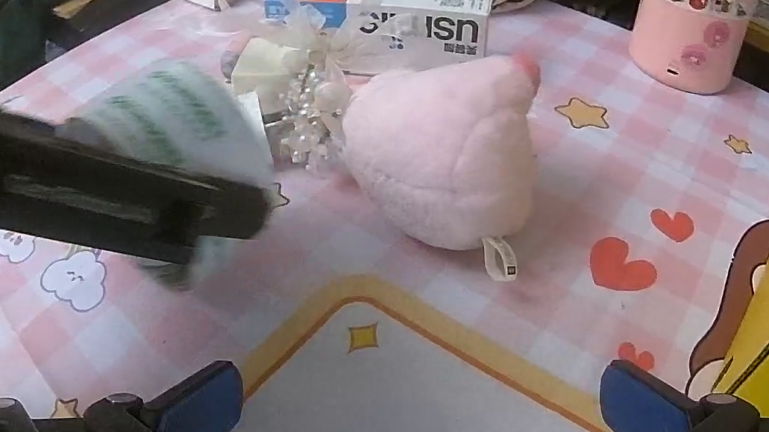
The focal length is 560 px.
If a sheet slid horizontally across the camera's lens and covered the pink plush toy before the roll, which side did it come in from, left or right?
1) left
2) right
2
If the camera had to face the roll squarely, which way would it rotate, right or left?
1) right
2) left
2
